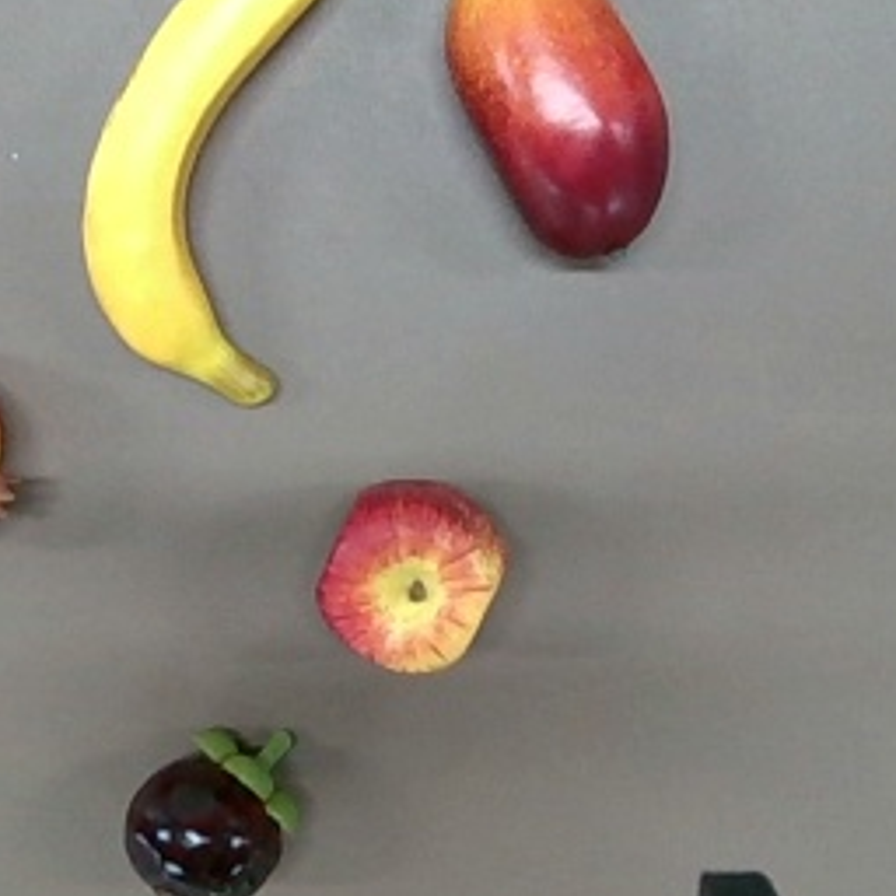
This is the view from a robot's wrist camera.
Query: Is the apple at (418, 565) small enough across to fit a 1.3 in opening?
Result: No.
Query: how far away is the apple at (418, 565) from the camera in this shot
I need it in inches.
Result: 19.1 in.
